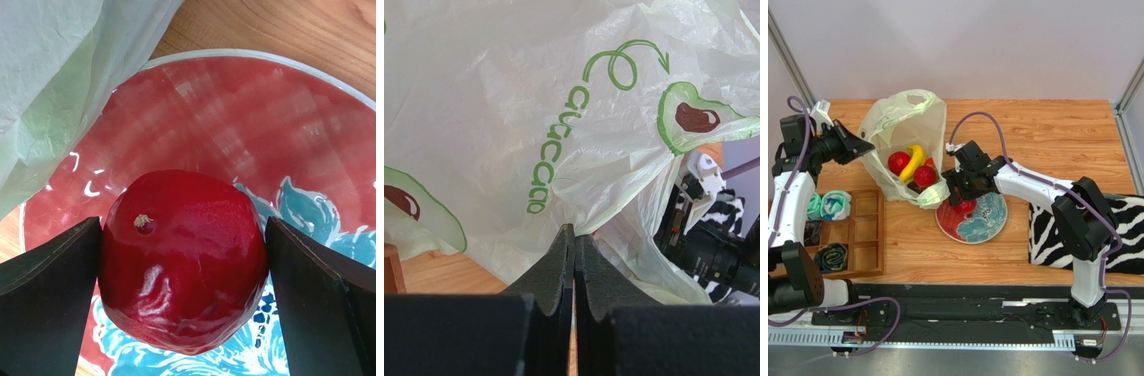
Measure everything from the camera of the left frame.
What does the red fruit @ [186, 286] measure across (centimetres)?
approximately 6.6 centimetres
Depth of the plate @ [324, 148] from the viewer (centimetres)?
approximately 15.2 centimetres
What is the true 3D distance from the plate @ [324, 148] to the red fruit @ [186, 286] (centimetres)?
approximately 8.9 centimetres
